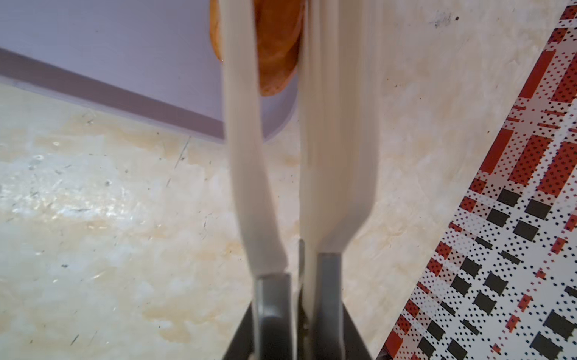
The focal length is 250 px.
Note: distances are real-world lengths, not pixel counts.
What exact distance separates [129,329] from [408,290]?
0.336 m

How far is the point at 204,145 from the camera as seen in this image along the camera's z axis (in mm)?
150

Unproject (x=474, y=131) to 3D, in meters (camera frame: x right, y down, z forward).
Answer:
(0.219, -0.054, 0.295)

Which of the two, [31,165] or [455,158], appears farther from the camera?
[455,158]

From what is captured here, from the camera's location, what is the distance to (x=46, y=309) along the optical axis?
0.466ft

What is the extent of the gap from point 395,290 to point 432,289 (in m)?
0.123

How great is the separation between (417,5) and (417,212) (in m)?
0.201

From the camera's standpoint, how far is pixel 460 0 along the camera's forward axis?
0.207m

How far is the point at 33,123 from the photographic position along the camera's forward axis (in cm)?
11.1

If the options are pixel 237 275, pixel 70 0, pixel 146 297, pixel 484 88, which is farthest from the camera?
pixel 484 88

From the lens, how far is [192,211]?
0.162m

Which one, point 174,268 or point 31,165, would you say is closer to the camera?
point 31,165

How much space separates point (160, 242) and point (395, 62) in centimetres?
20.9

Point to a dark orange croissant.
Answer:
(277, 27)

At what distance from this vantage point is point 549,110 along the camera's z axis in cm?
34.2

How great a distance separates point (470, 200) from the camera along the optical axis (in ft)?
1.302

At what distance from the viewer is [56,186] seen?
0.405ft

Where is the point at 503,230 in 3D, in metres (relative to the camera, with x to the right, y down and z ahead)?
(0.305, 0.067, 0.358)
